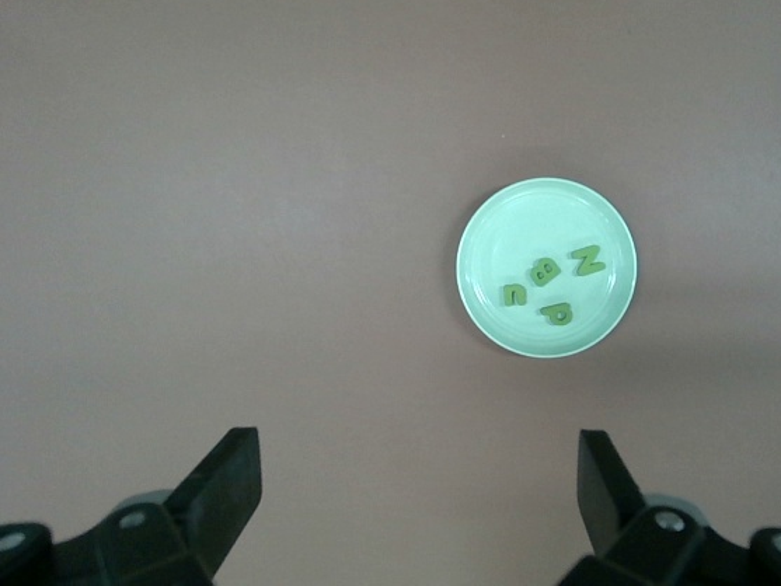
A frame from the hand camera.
Query: Does the green plate measure wider than 41 cm across?
(A) Yes
(B) No
Result: B
